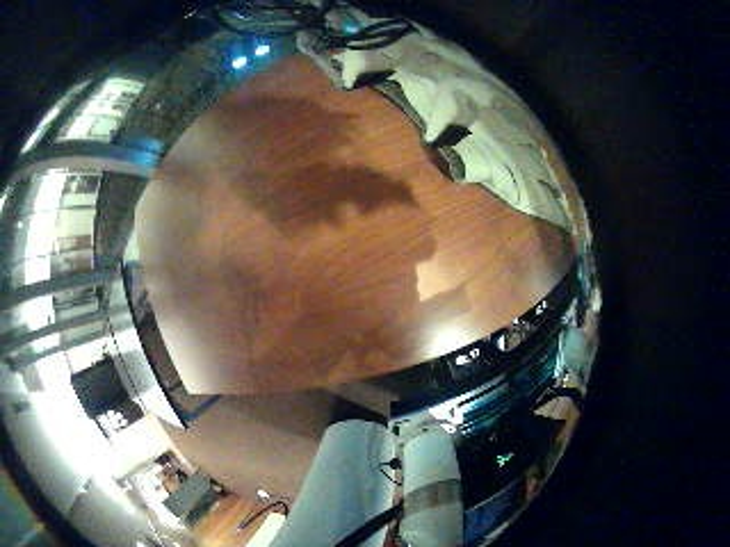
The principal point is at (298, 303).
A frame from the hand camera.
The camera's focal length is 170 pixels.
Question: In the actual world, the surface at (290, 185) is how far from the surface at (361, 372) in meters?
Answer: 0.257 m

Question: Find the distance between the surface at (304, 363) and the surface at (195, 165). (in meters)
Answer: 0.424 m

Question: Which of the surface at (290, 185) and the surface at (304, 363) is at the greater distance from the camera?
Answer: the surface at (304, 363)

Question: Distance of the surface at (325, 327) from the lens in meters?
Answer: 0.210 m

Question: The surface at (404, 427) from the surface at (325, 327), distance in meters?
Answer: 0.247 m

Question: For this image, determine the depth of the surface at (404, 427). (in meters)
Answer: 0.226 m

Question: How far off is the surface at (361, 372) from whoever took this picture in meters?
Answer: 0.201 m

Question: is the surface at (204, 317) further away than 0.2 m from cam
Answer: yes

